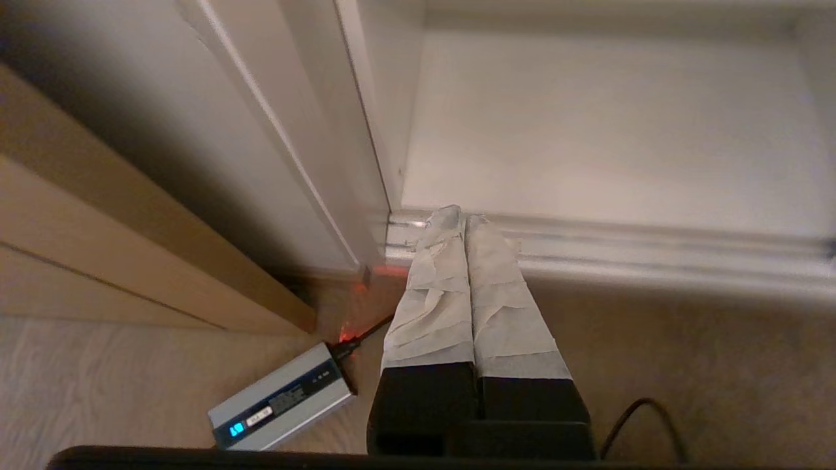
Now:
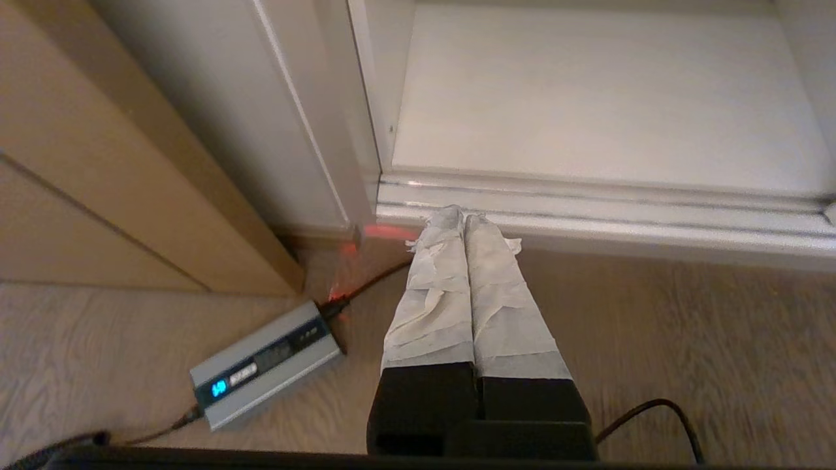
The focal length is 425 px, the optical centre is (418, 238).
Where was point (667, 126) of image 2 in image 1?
[677, 165]
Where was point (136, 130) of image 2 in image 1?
[159, 242]
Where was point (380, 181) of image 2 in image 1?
[389, 222]
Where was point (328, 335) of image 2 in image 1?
[340, 379]
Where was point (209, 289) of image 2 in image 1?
[225, 329]
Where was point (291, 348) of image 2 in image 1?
[304, 391]
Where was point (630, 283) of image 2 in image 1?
[635, 324]
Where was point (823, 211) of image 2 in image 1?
[830, 255]
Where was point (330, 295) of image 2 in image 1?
[341, 336]
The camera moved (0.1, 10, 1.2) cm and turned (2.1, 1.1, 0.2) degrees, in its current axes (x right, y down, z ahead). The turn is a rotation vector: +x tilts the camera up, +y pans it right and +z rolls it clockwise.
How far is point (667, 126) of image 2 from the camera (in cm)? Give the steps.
In image 1: (677, 165)
Lens distortion: small
Corrected for the turn = (677, 165) rotated by (-2.1, -1.1, -0.2) degrees = (664, 181)
Disparity in y = 181 - 126 = 55 px
Pixels from centre = 181 - 238 = -57 px
Depth = (focal length * move down - pixels from centre * move ahead) / disparity = (425 * 10 - (-57) * 1.2) / 55 = (4250 - (-68.4)) / 55 = 4318.4 / 55 = 78.5 cm
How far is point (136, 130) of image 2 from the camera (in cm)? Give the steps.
In image 1: (159, 242)
Lens distortion: small
Corrected for the turn = (159, 242) rotated by (-2.1, -1.1, -0.2) degrees = (147, 259)
Disparity in y = 259 - 130 = 129 px
Pixels from centre = 259 - 238 = 21 px
Depth = (focal length * move down - pixels from centre * move ahead) / disparity = (425 * 10 - 21 * 1.2) / 129 = (4250 - 25.2) / 129 = 4224.8 / 129 = 32.8 cm
